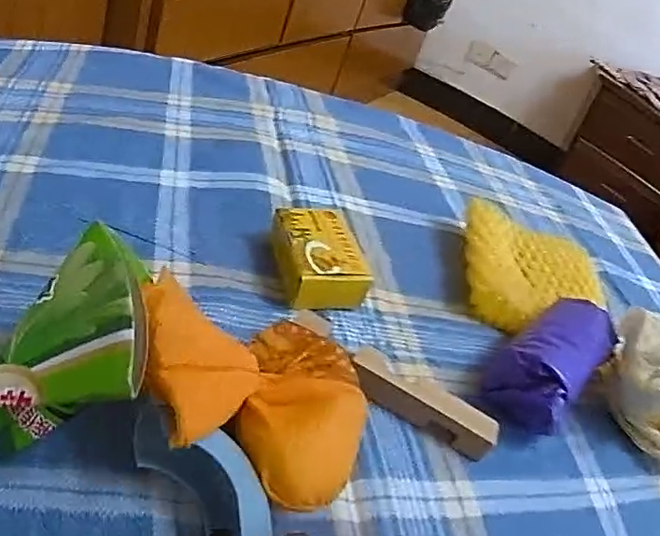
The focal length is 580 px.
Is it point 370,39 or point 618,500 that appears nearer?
point 618,500

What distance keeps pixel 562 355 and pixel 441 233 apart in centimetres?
10.6

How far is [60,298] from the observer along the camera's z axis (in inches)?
4.51

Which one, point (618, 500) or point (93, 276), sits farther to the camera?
point (618, 500)

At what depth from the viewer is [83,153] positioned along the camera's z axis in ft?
0.78

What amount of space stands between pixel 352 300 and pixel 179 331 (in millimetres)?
94

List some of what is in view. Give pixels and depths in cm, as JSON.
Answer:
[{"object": "blue strip", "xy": [221, 480], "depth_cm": 11.6}, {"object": "orange wrapper", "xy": [262, 399], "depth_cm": 12.6}]

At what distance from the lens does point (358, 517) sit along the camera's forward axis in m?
0.14

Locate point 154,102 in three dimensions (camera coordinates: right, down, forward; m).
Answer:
(-0.091, -0.093, 0.294)

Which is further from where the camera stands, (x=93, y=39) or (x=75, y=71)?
(x=93, y=39)

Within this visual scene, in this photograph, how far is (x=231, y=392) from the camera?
0.389ft

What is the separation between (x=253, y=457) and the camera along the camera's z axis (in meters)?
0.12

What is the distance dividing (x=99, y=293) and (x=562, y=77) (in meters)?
2.21

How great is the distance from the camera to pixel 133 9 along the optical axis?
732mm

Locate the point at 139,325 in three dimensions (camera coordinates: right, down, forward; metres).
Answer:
(-0.038, 0.011, 0.109)

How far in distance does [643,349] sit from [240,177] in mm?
185

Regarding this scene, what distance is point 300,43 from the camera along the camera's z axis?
1221mm

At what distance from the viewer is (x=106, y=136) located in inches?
9.91
